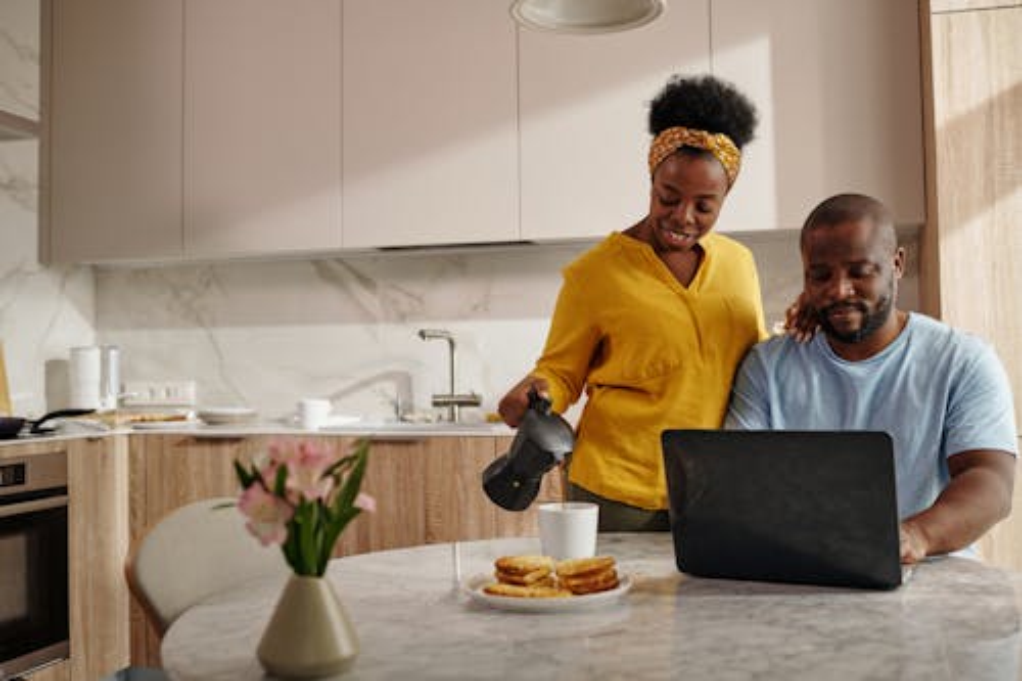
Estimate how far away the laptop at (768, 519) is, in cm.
127.4
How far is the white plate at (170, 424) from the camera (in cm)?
366.8
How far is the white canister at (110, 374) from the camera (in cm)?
410.5
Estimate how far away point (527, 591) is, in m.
1.227
